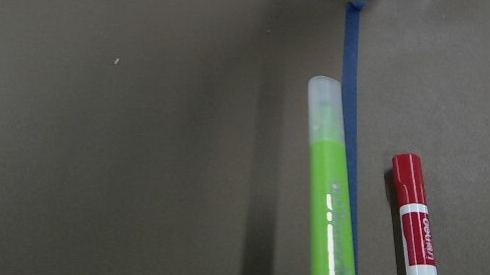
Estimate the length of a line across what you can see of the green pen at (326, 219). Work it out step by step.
True size ~ 1.4 cm
Endpoints: (312, 220), (350, 219)
Size in the image = sqrt((350 - 312)**2 + (220 - 219)**2) = 38 px
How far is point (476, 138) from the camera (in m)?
0.288
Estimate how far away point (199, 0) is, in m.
0.352
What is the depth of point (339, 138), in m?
0.188
